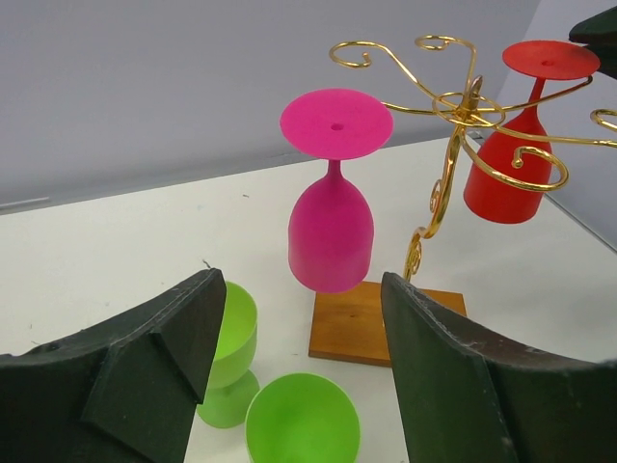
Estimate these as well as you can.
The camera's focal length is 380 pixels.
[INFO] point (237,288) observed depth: 35 cm
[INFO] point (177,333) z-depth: 10 cm
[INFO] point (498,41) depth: 81 cm
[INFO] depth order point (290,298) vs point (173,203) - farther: Point (173,203)
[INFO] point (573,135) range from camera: 77 cm
